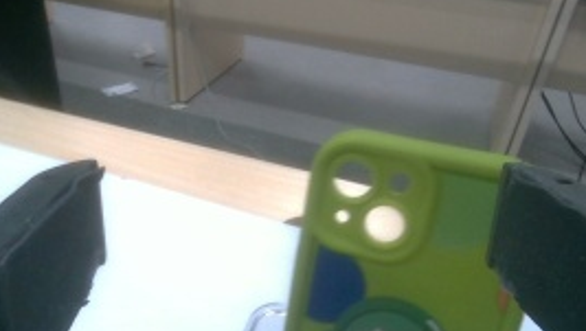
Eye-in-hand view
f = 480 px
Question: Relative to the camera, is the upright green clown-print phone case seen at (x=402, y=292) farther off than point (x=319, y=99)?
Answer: No

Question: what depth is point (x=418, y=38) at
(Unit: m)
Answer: 1.52 metres

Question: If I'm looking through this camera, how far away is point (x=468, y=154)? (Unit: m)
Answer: 0.16 metres

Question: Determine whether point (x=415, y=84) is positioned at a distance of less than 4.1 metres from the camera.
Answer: Yes

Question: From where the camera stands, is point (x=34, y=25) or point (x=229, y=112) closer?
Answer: Point (x=34, y=25)

